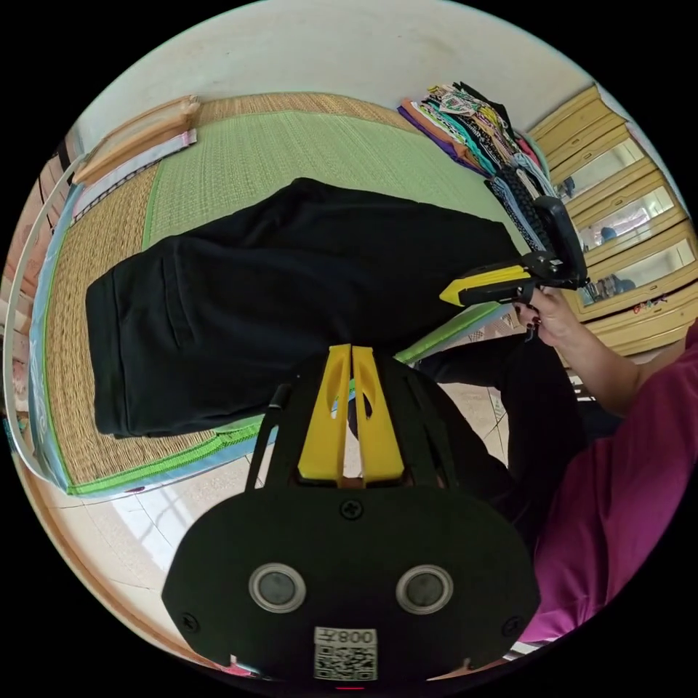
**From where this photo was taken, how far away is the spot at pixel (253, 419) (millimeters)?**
approximately 213 mm

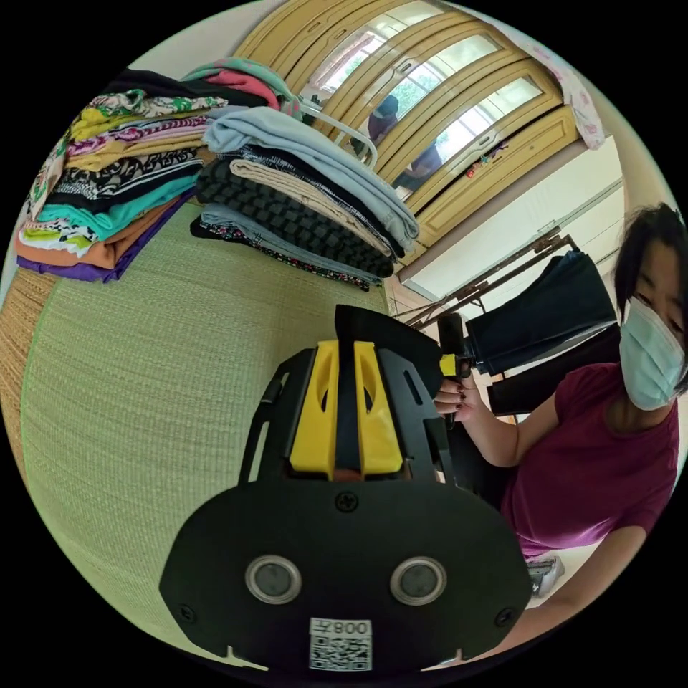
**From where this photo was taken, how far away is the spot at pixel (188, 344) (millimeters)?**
approximately 278 mm

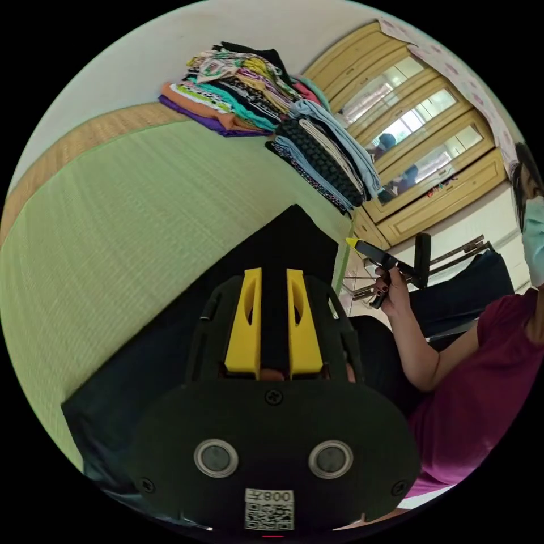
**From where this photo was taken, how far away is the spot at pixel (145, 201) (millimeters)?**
approximately 246 mm

